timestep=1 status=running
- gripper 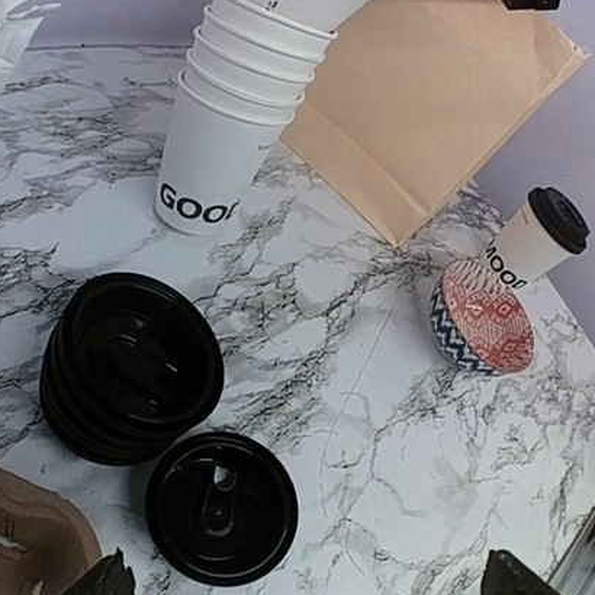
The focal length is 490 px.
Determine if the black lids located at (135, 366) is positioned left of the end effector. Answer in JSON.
{"answer": true}
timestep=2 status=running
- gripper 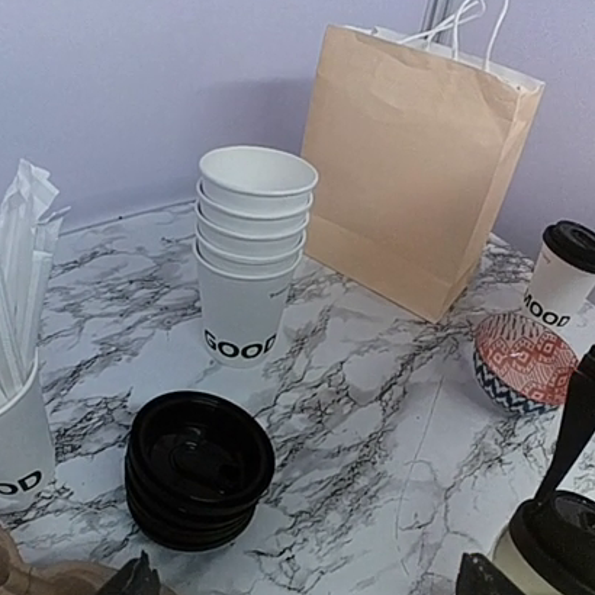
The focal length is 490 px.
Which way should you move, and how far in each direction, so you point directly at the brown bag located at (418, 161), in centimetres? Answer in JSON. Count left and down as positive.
{"left_cm": -11.0, "down_cm": -4.9}
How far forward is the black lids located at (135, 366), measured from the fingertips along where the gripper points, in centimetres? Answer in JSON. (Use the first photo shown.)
{"answer_cm": 14.9}
